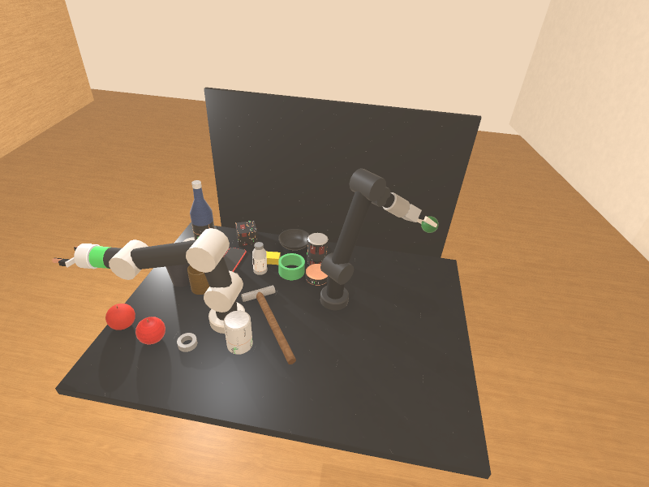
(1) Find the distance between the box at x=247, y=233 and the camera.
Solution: About 1.51 m
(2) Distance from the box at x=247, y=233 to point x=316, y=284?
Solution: About 0.36 m
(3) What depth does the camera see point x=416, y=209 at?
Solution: About 1.48 m
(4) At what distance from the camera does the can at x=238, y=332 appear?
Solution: About 1.07 m
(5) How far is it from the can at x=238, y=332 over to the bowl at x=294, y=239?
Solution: About 0.59 m
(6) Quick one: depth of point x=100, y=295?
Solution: About 2.55 m
